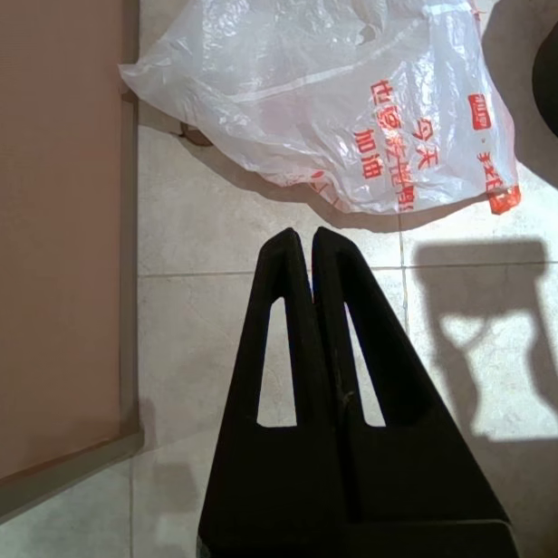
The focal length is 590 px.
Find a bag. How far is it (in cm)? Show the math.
Location: (315, 57)
Edge pixels: (122, 77), (489, 77)
Size in the image = 489 - 122 = 367 px
Physical size ≈ 37.9 cm
Distance = focal length * physical size / size in the image = 590 * 37.9 / 367 = 60.9 cm
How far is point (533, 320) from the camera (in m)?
0.655
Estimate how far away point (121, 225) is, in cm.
63.3
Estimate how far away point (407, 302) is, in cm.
66.4
